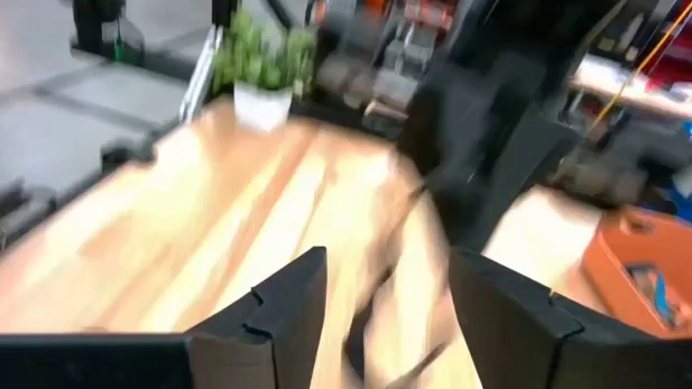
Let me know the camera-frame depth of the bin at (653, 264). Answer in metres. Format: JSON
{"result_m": 0.463}
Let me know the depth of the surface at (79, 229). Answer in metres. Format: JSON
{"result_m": 0.341}
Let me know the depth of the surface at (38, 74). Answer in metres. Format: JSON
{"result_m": 2.110}
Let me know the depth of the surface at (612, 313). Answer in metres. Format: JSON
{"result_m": 0.397}
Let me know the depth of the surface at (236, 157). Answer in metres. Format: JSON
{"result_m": 0.489}
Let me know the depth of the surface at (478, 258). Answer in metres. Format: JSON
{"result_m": 0.095}
